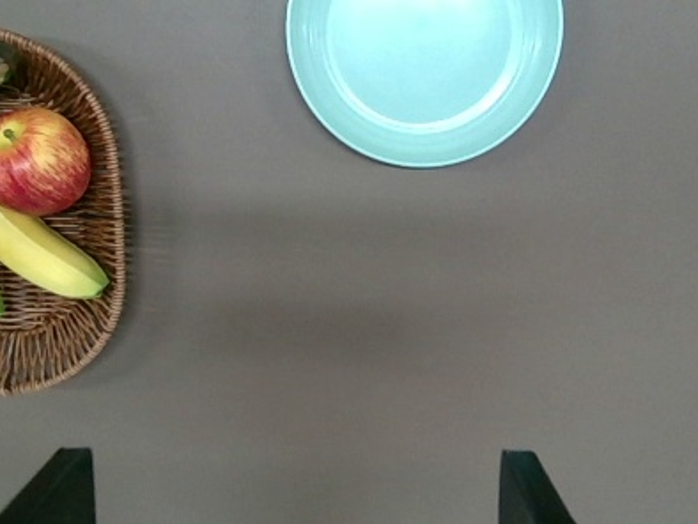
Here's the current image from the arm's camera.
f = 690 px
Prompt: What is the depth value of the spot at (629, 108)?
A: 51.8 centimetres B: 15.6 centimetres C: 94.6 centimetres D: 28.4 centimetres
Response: A

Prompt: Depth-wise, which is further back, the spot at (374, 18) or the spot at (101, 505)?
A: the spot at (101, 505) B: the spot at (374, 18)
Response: A

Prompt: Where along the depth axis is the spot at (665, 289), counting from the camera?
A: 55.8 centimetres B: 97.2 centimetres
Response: A

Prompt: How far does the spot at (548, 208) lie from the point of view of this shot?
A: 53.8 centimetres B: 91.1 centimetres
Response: A

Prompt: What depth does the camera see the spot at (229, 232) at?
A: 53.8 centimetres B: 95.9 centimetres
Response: A

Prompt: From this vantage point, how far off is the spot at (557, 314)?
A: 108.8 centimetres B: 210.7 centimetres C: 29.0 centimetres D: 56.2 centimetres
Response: D

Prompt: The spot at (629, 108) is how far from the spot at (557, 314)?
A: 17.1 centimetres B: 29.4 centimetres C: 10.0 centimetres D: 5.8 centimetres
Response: A

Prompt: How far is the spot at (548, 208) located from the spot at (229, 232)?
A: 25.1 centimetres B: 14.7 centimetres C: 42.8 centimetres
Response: A

